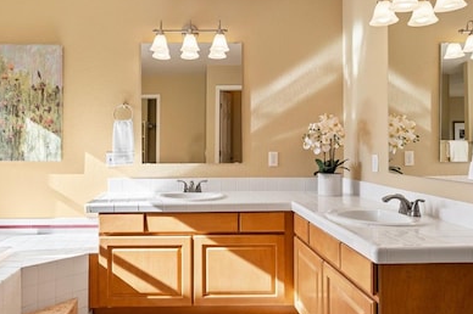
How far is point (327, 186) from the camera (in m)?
2.938
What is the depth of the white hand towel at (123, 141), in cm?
318.2
